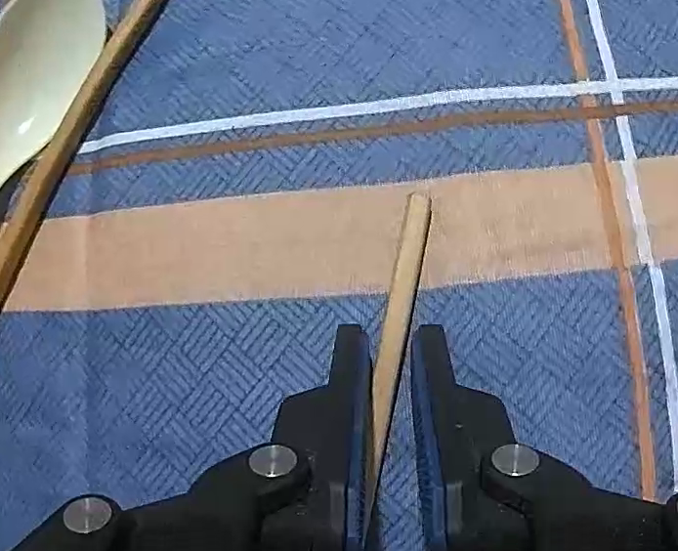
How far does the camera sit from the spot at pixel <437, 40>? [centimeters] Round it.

14 centimeters

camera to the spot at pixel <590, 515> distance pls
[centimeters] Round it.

7 centimeters

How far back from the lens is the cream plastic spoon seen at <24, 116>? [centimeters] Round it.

15 centimeters

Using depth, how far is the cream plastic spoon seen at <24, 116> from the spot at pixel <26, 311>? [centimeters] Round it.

6 centimeters

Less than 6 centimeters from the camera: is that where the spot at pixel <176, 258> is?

No

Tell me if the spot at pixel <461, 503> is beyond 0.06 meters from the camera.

Yes

